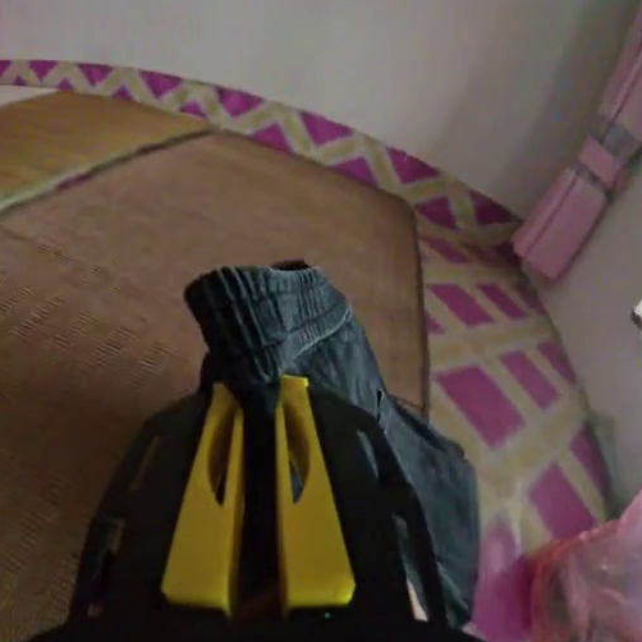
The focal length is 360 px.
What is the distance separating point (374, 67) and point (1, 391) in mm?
1864

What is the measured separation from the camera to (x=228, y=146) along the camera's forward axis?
1.460 metres

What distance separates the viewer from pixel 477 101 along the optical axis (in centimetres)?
156.4

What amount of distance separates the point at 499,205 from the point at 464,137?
1.438ft

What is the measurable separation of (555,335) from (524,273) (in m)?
0.534

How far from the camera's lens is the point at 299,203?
1.300 metres

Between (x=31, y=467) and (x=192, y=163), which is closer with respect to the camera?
(x=31, y=467)

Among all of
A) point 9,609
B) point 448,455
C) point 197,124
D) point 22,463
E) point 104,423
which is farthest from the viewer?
point 197,124

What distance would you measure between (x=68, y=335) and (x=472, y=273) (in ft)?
5.211

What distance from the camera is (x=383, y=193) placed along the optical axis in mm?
1827

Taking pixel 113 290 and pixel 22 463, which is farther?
pixel 113 290

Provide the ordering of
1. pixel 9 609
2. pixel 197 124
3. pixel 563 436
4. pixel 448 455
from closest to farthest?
pixel 9 609
pixel 448 455
pixel 563 436
pixel 197 124

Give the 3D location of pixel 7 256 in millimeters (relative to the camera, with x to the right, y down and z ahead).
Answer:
(-647, -166, 570)

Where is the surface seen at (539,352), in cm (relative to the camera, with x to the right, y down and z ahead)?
(92.0, 10.1, 138.1)

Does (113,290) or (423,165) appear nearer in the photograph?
(113,290)

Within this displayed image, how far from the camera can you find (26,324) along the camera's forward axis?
0.495m

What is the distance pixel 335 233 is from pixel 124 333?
84.0 cm

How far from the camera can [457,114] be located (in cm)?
161.9

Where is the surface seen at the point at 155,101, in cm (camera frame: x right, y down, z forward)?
(-77.9, -114.3, 153.5)

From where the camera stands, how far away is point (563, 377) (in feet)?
4.420

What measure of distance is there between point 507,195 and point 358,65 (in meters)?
1.027

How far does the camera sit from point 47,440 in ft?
1.287

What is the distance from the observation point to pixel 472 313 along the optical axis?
130.9 cm
